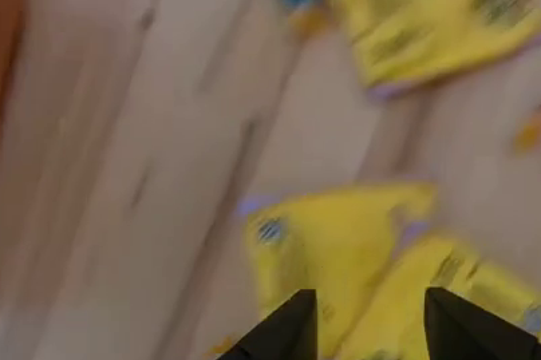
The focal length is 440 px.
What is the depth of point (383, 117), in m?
0.18
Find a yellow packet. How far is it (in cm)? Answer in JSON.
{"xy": [425, 34], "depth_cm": 17.3}
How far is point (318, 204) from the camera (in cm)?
17.8
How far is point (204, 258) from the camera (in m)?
0.19
